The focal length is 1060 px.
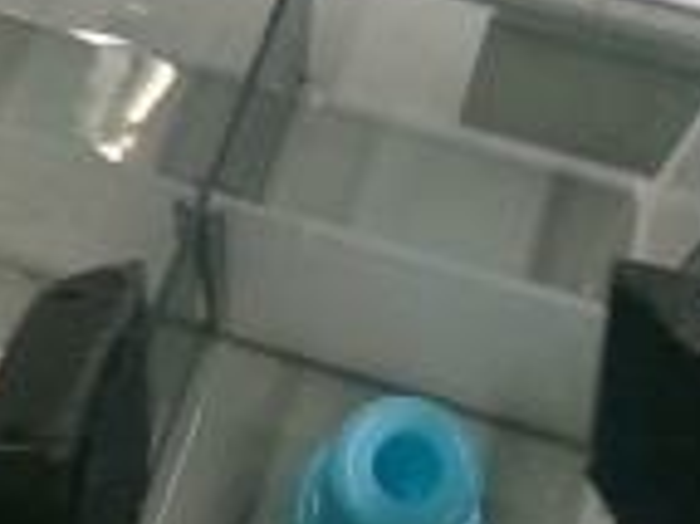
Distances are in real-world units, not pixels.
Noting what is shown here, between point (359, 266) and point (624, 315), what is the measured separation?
4.4 cm

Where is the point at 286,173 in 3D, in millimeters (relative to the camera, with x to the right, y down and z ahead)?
(-11, -15, 177)

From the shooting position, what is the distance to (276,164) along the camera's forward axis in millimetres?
177

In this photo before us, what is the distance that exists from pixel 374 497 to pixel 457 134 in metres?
0.082

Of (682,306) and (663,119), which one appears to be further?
(663,119)

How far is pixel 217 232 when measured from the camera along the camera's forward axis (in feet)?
0.433

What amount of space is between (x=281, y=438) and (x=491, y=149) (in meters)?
0.062

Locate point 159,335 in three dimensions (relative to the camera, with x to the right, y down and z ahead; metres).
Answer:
(-0.023, 0.009, 0.127)

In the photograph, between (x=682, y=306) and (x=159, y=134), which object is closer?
(x=682, y=306)

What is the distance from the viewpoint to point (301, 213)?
17.4cm

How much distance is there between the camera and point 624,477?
95mm

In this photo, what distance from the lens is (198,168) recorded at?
0.177m

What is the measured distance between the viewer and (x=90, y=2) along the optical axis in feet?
0.577

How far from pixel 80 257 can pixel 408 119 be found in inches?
2.44

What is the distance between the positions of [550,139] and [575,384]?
51 mm

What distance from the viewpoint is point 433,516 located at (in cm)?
11.7

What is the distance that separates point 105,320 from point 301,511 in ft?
0.192

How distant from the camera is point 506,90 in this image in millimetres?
170

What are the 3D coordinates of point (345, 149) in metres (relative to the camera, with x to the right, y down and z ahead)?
(-0.001, -0.019, 0.180)

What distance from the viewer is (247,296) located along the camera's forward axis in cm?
14.8
